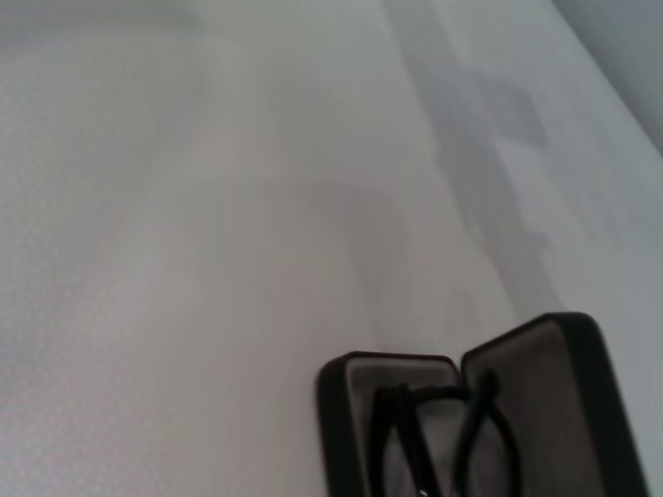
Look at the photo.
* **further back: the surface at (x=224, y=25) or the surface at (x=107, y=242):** surface at (x=224, y=25)
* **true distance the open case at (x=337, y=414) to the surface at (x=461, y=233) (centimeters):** 14.5
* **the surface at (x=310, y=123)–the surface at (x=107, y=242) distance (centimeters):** 11.3
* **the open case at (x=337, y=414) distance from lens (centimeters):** 21.2
